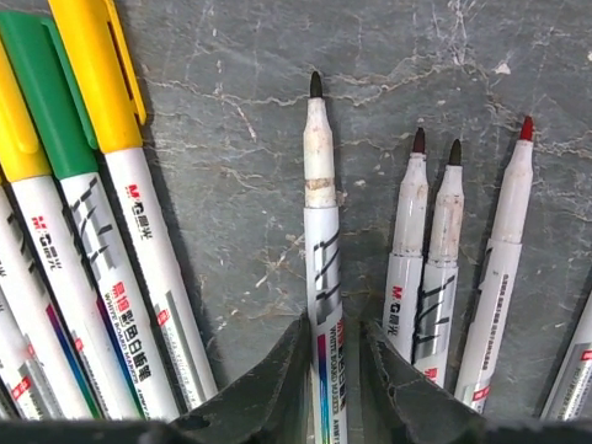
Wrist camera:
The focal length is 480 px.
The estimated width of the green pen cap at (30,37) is 1.3 cm.
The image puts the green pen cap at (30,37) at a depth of 11.8 cm.
